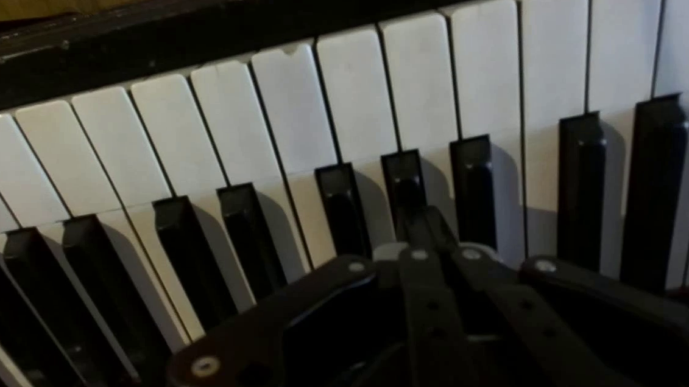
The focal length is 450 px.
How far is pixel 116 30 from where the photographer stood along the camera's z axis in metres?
0.172

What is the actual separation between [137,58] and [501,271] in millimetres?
155

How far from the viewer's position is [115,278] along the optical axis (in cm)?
19.6

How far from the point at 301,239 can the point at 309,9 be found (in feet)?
0.309

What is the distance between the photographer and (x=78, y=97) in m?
0.163

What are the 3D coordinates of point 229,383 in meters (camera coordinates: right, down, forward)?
(-0.021, 0.035, 0.084)

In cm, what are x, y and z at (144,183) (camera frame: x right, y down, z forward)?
(-8.1, -0.4, 18.0)

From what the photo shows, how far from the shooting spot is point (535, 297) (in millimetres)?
101

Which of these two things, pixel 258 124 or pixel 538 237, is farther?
pixel 538 237

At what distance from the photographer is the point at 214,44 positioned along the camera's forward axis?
174 millimetres

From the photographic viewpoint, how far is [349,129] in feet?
0.560

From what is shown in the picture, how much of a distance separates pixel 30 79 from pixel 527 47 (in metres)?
0.194

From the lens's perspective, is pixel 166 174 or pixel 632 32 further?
pixel 166 174

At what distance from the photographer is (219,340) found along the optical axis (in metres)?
0.092

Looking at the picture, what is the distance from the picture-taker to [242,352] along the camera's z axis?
0.292 feet

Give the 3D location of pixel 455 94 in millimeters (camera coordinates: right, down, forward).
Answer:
(41, -37, 166)

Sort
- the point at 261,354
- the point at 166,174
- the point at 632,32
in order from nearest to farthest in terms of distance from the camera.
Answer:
the point at 261,354
the point at 632,32
the point at 166,174

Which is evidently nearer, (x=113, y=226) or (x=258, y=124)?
(x=258, y=124)

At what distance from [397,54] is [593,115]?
3.10 inches

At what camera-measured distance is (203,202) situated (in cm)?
18.5

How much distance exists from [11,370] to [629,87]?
315mm

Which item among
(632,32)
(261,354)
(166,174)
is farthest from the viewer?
(166,174)

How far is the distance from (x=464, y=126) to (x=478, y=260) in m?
0.065
